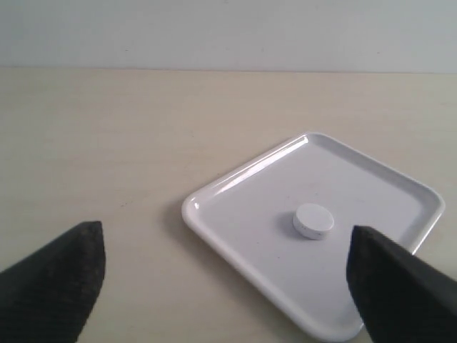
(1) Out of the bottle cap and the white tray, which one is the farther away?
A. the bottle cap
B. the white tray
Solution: B
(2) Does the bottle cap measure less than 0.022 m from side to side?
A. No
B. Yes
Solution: A
